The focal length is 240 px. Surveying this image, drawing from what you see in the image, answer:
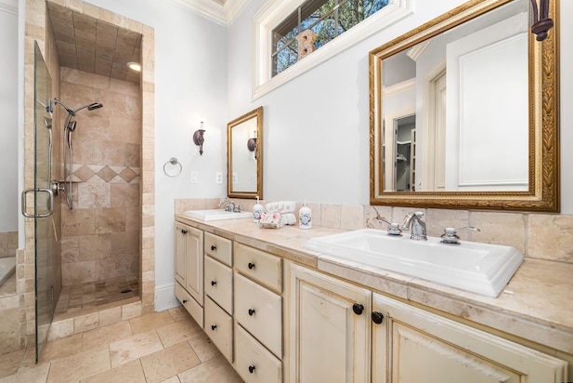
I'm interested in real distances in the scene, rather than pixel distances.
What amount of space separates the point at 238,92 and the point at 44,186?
1.77m

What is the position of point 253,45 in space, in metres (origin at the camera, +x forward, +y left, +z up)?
(2.29, 0.31, 1.37)

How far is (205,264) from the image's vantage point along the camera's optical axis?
1661mm

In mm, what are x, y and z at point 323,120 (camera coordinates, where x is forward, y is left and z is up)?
(1640, -247, 477)

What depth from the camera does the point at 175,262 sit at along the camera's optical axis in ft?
7.41

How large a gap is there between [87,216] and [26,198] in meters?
1.31

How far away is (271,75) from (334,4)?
748mm

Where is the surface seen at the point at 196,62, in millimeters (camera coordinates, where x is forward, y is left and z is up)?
(2484, 925, 1316)

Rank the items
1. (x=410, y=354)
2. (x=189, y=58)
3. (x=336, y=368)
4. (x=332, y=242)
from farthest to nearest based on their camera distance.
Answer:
(x=189, y=58)
(x=332, y=242)
(x=336, y=368)
(x=410, y=354)

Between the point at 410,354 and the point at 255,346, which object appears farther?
the point at 255,346

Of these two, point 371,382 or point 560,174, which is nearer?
point 371,382

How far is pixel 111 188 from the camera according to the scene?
301 centimetres

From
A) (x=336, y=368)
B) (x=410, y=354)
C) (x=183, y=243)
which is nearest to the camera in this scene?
(x=410, y=354)

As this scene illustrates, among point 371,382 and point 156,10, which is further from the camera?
point 156,10

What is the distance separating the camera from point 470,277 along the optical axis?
578 millimetres

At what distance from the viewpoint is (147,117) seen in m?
2.18

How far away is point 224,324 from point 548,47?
1.91m

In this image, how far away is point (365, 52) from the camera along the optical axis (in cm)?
142

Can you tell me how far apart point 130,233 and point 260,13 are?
2.95 meters

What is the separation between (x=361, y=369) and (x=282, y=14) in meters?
2.54

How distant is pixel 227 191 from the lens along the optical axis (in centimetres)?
265

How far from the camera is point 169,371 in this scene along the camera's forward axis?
1484 millimetres

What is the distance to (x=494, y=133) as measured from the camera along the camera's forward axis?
0.98 meters
